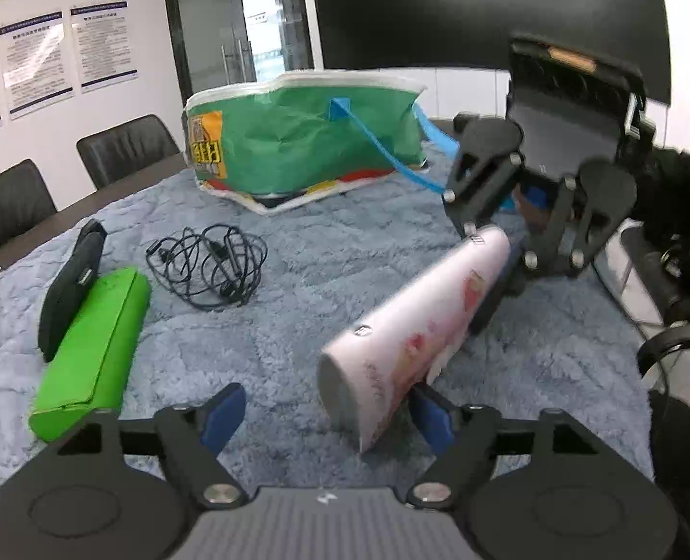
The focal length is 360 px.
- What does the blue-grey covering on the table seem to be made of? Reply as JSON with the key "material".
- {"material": "plush fabric"}
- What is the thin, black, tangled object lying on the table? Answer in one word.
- Cable
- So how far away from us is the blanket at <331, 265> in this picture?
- Looks like 261 mm.
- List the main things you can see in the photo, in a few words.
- Bag, cases, cable, pink tube, blanket, chairs, grippers, posters
